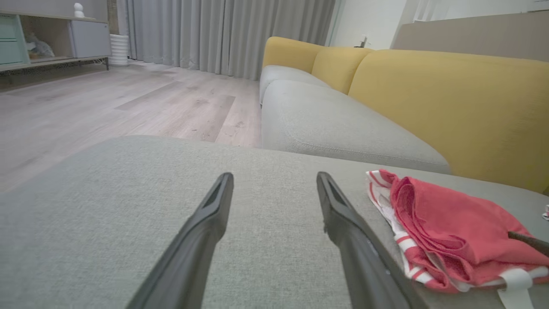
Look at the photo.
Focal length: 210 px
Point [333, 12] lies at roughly three hundred one centimetres from the camera.
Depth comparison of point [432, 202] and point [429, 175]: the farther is point [429, 175].
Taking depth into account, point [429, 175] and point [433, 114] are fifty-one centimetres apart.
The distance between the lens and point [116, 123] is one hundred seventeen centimetres.
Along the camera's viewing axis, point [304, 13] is three hundred centimetres out.
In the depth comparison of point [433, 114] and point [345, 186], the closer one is point [345, 186].
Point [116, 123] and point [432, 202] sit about one hundred forty-six centimetres from each other.
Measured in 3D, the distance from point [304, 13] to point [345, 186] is three hundred fifty-two centimetres.
